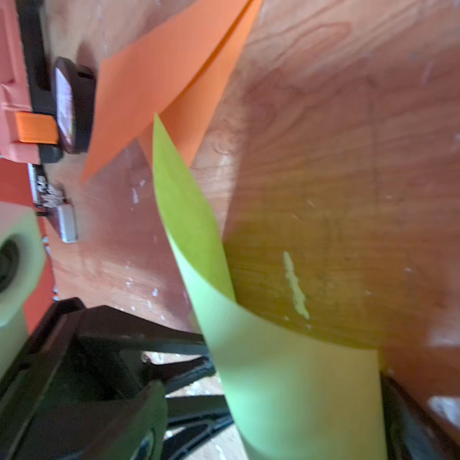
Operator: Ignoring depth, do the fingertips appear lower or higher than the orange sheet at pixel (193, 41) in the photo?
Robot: lower
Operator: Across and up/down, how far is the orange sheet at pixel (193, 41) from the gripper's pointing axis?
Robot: 43 millimeters left / 111 millimeters up
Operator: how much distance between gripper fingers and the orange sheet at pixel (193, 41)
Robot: 163 millimeters
